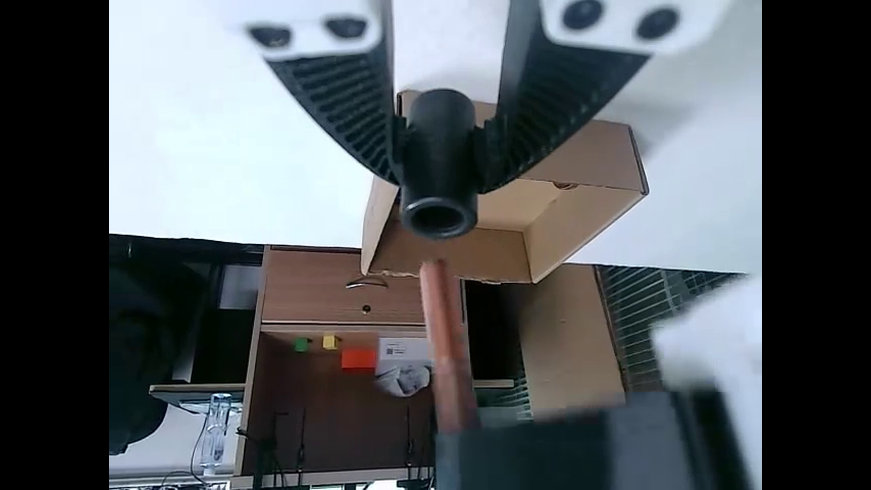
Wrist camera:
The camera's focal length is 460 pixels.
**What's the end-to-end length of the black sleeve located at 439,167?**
4.3 cm

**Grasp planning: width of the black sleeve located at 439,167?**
2.1 cm

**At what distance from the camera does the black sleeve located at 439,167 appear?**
12.3 cm

